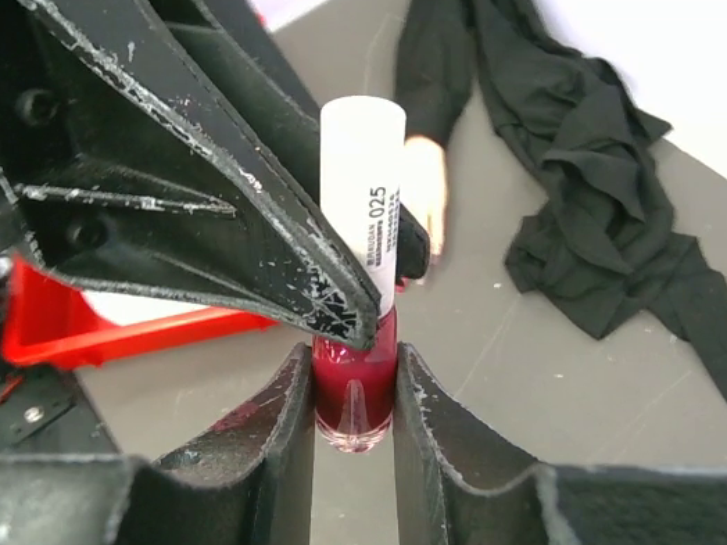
<question>What is the depth value of the point at 619,67?</question>
<answer>The distance between the lens and the point at 619,67 is 27.3 inches.</answer>
<question>What is the depth value of the point at 56,193?</question>
<answer>The distance between the lens and the point at 56,193 is 4.4 inches.</answer>
<question>What is the depth value of the point at 476,337?</question>
<answer>The distance between the lens and the point at 476,337 is 21.9 inches.</answer>
<question>What is the depth value of the point at 251,440?</question>
<answer>The distance between the lens and the point at 251,440 is 3.3 inches.</answer>
<question>What is the depth value of the point at 526,133?</question>
<answer>The distance between the lens and the point at 526,133 is 26.0 inches.</answer>
<question>What is the depth value of the point at 65,82?</question>
<answer>The distance between the lens and the point at 65,82 is 4.2 inches.</answer>
<question>If I'm looking through this camera, how far away is the point at 680,300?</question>
<answer>The z-distance from the camera to the point at 680,300 is 21.3 inches.</answer>
<question>Estimate, in the real 3D scene, the distance from the point at 619,67 to the point at 56,193.</question>
<answer>The distance separating the point at 619,67 and the point at 56,193 is roughly 29.3 inches.</answer>
